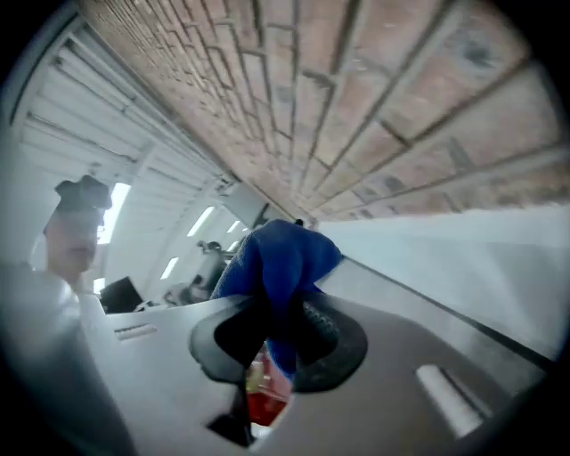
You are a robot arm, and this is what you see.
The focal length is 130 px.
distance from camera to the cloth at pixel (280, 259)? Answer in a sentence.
The cloth at pixel (280, 259) sits 9.6 cm from the camera.
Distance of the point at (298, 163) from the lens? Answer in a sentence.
The point at (298, 163) has a depth from the camera of 38.7 cm.
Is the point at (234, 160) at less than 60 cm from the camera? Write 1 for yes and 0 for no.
0
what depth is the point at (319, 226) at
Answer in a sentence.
In this image, the depth of the point at (319, 226) is roughly 94.1 cm.
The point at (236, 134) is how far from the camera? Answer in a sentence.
From the viewpoint of this photo, the point at (236, 134) is 53.2 cm away.
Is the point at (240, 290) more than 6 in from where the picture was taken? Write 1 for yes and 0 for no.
0
